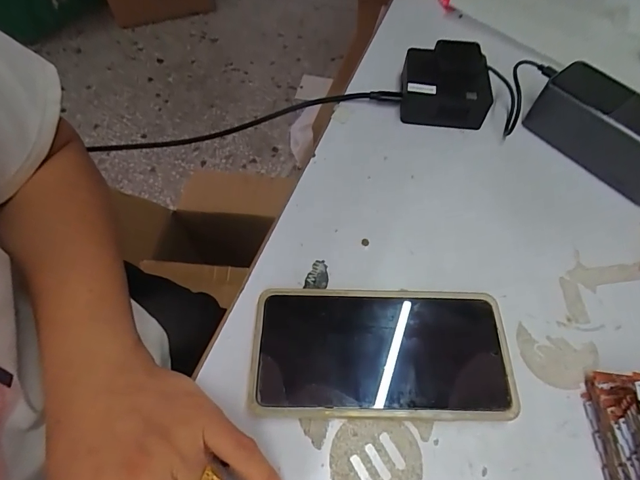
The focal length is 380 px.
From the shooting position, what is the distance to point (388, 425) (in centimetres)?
24.1

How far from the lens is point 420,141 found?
14.02 inches

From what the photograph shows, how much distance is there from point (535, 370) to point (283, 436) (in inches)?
6.87

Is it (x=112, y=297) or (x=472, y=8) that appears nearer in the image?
(x=112, y=297)

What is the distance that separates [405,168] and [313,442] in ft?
0.769

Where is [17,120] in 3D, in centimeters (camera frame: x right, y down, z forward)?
(-20.3, -8.0, 25.8)

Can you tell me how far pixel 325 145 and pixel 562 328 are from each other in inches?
9.39

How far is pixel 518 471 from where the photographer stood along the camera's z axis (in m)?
0.231

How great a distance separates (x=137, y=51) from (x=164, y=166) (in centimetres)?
78.9

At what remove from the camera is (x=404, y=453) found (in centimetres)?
23.4

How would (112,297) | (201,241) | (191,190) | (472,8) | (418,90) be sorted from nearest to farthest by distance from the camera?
(112,297) < (418,90) < (472,8) < (201,241) < (191,190)

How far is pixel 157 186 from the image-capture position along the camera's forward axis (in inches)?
50.83

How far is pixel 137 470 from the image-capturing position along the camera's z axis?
19.2 cm

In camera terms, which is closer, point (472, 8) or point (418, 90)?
point (418, 90)

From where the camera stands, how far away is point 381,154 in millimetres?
347

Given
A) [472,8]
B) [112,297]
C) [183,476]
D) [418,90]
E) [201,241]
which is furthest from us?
[201,241]

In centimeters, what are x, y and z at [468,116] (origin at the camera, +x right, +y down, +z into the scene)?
(13.9, -11.6, 35.6)

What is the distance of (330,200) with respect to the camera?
1.221ft

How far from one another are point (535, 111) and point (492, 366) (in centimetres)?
25.3

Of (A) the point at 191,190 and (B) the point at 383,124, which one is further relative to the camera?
(A) the point at 191,190

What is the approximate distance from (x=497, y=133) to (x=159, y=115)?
1.356 m

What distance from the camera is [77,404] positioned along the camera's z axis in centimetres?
21.7

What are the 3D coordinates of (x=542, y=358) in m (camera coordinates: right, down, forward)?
(0.154, 0.082, 0.264)
